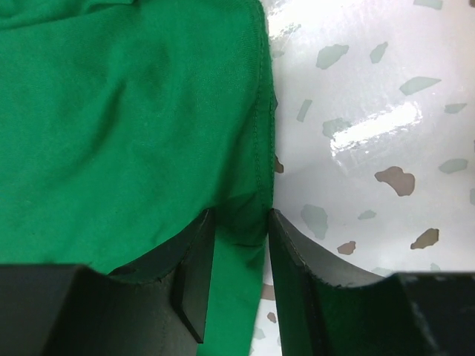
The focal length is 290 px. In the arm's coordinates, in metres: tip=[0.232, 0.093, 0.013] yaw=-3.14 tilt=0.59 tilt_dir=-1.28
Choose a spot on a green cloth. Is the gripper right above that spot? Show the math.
Green cloth: at (137, 103)
Spot straight below the gripper: (242, 214)
Error right in the picture ≈ -0.049 m
Error up in the picture ≈ 0.056 m
Picture right, in the arm's axes = (cos(yaw), sin(yaw)) = (cos(-3.14), sin(-3.14)) = (-1.000, -0.002)
Picture up, in the arm's axes = (-sin(yaw), cos(yaw)) = (0.002, -1.000)
Move = error right * picture right + error up * picture up = -0.049 * (-1.000, -0.002) + 0.056 * (0.002, -1.000) = (0.049, -0.056) m
Goal = tip + move = (0.232, 0.093) + (0.049, -0.056) = (0.281, 0.037) m
Length of the move = sqrt(0.049^2 + (-0.056)^2) = 0.074 m
Lined up (within 0.02 m)? 0.074 >= 0.02, so no
